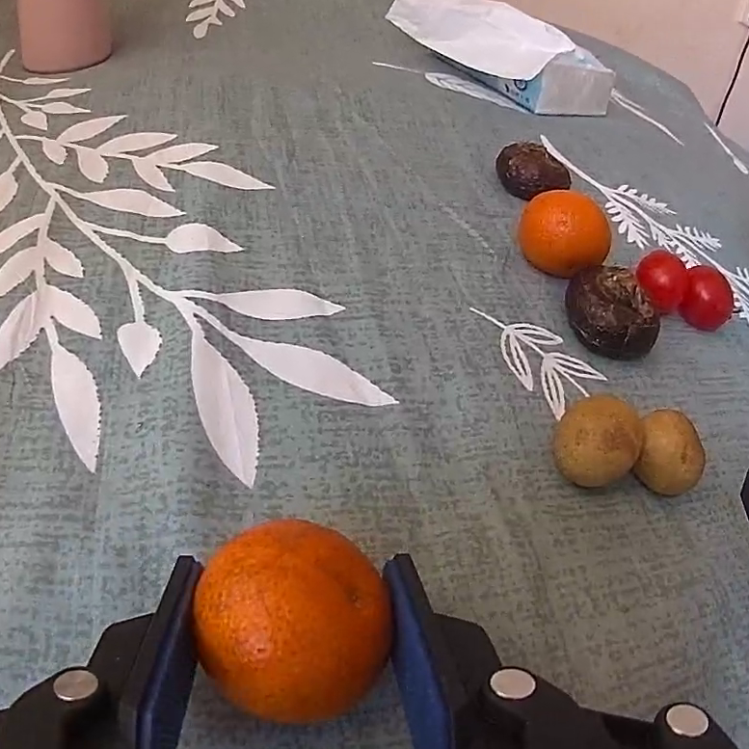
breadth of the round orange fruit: 3.5 centimeters
